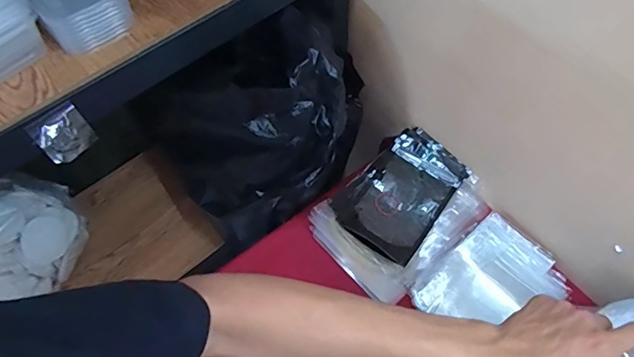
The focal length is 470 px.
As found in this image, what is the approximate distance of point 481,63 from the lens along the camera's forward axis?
0.68 meters

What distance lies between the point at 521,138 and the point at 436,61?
16.9cm

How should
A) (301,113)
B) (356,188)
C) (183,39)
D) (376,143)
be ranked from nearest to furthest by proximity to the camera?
(183,39)
(301,113)
(356,188)
(376,143)

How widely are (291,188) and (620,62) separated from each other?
0.47 m

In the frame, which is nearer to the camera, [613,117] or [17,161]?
[17,161]

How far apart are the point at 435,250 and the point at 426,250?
1.4 centimetres

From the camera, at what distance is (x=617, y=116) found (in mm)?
600

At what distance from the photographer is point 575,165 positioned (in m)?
0.64

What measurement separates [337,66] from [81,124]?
31.8 cm

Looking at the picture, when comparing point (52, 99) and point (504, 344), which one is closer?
point (504, 344)

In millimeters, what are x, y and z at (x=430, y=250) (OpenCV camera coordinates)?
(168, 106, 691)

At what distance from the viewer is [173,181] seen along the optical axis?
3.265ft

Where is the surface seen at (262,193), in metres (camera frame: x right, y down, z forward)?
(-0.084, 0.023, 0.743)

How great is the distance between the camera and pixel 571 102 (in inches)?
24.92

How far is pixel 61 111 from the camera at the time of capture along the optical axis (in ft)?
1.61

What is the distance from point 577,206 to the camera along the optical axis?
64.1cm

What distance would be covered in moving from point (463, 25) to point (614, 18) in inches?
7.35

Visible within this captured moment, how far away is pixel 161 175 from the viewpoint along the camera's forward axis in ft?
3.31

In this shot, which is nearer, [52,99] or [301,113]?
[52,99]

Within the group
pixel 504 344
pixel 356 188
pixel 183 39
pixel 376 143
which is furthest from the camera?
pixel 376 143

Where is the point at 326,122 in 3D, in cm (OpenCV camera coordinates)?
(1.3, -7.6, 64.2)

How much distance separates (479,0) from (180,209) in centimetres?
68.7

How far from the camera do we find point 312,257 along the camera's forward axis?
0.73m
